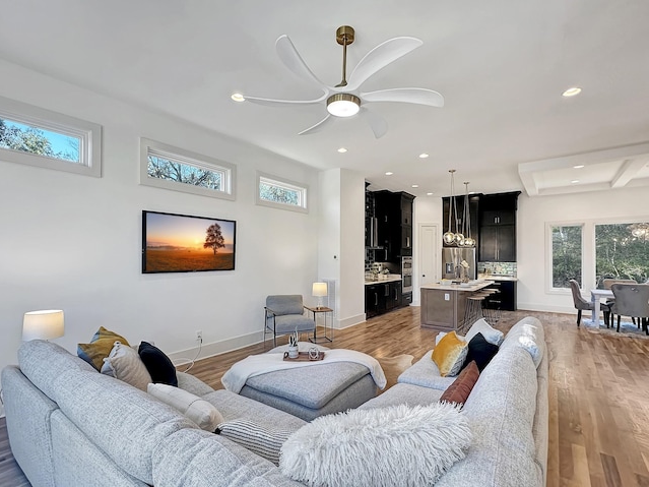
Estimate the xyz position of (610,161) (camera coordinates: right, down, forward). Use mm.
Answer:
(4530, -1302, 5214)

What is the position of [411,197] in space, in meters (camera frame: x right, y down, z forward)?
(2.44, -1.28, 9.21)

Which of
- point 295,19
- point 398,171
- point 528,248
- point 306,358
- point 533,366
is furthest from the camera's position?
point 528,248

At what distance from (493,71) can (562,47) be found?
1.66 ft

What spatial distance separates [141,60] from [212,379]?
10.6 ft

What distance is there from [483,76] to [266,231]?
12.0ft

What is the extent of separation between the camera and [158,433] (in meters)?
1.07

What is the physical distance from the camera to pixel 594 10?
2.23 metres

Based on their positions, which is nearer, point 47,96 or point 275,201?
point 47,96

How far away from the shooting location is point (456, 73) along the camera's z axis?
300cm

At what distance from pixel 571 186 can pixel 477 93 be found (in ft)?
19.9

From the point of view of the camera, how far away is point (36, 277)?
10.0 ft

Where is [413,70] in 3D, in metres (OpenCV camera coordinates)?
(0.80, -1.54, 2.94)

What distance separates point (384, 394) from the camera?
2.30 m

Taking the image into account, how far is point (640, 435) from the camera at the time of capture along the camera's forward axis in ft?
8.65

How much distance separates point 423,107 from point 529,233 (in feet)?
21.2

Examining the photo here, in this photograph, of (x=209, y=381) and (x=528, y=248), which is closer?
(x=209, y=381)

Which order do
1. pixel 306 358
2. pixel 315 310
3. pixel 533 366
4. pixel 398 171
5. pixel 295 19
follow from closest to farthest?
1. pixel 533 366
2. pixel 295 19
3. pixel 306 358
4. pixel 315 310
5. pixel 398 171

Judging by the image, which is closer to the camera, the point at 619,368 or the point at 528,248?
the point at 619,368

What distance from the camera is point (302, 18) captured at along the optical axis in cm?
235

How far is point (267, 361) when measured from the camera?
9.51 feet

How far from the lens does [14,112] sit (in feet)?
9.74

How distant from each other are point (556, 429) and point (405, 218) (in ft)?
21.8
